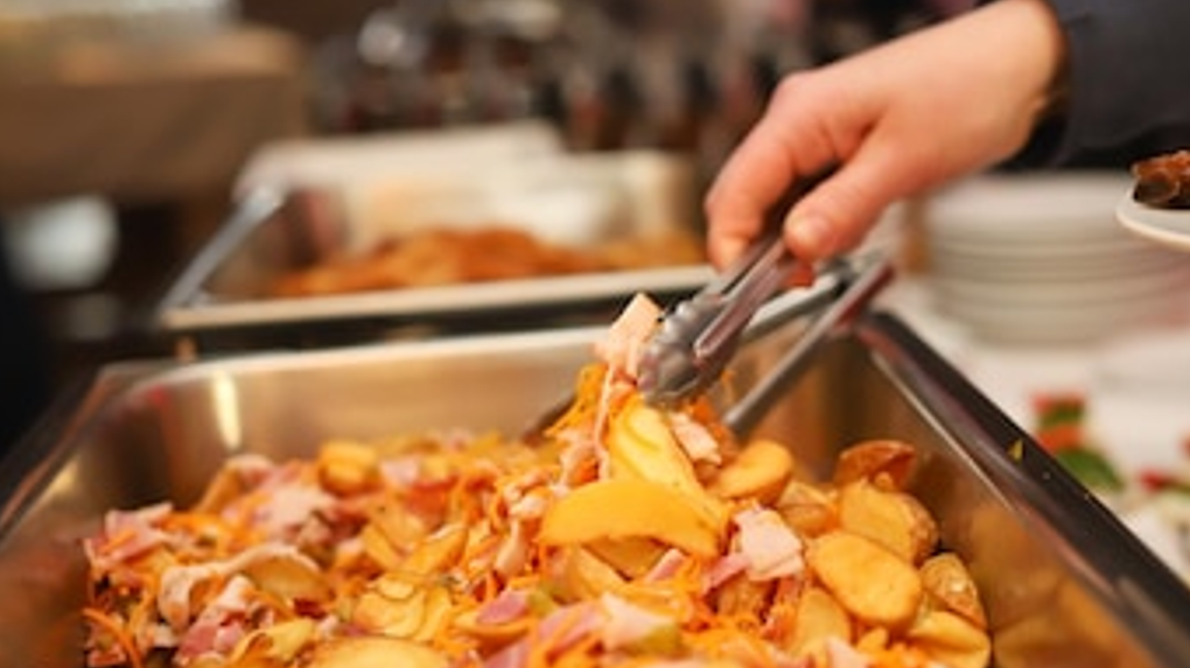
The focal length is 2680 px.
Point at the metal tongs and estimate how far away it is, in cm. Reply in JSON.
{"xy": [754, 320], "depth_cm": 96.3}
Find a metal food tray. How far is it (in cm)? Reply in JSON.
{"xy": [414, 201], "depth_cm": 167.3}
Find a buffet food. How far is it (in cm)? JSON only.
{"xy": [516, 666], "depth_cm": 71.6}
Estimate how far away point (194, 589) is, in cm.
86.3
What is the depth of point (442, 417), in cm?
105.4
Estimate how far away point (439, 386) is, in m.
1.055
